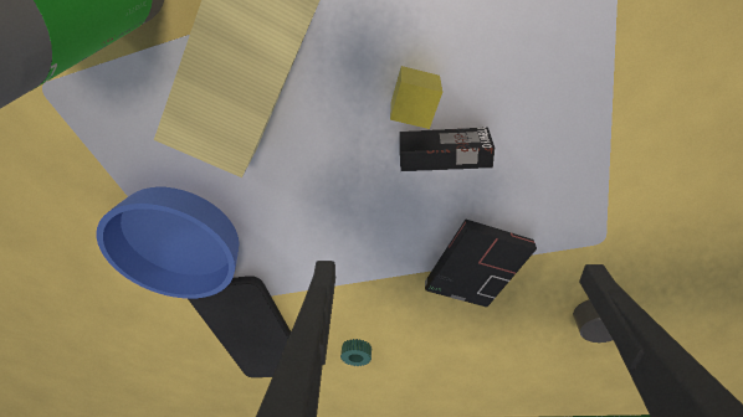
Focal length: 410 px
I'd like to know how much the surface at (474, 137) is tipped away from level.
90 deg
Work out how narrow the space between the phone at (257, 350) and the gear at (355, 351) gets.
0.040 m
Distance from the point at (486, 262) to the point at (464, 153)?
0.108 m
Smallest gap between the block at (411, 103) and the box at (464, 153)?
0.013 m
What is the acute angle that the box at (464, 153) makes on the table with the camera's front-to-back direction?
81 deg
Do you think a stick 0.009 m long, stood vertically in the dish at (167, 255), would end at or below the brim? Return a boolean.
True
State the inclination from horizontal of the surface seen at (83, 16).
90 deg
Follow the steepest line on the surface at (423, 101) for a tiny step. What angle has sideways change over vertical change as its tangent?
90 deg
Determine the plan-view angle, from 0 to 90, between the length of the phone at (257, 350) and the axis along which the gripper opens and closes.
77 deg
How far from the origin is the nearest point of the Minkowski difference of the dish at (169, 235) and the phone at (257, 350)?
0.007 m
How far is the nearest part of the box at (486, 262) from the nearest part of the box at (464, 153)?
0.059 m
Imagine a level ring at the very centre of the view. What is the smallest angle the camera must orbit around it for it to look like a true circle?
40 deg
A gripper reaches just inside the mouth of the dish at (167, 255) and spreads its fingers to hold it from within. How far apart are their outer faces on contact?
0.089 m
